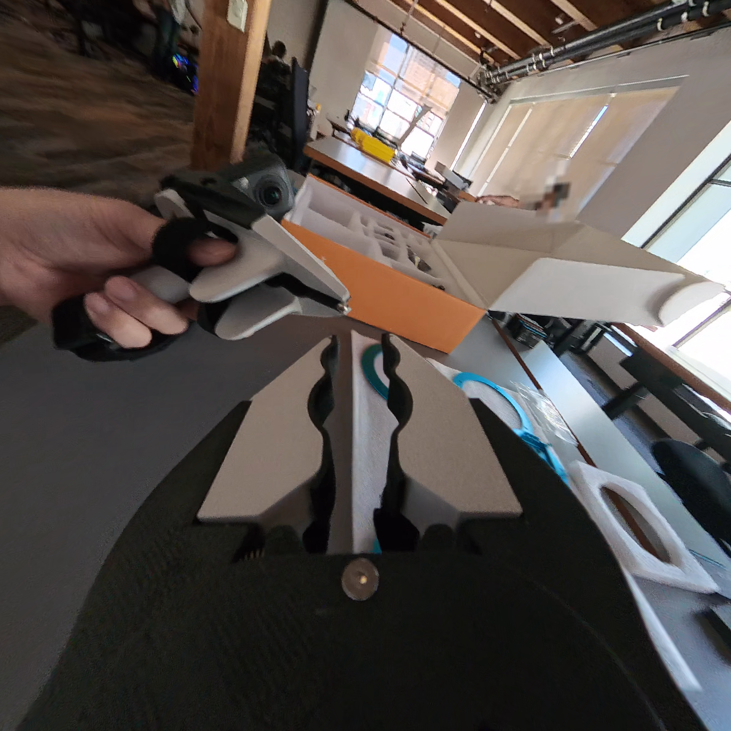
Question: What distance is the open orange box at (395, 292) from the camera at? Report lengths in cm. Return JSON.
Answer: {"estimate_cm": 39.4}

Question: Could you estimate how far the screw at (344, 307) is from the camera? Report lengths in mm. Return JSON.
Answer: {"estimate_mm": 156}

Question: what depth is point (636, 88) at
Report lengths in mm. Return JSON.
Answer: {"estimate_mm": 3964}

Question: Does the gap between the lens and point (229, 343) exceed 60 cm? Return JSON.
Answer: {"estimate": false}

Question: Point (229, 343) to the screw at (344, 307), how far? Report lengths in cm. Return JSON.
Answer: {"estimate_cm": 16.8}

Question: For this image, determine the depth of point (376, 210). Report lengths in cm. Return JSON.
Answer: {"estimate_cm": 63.3}

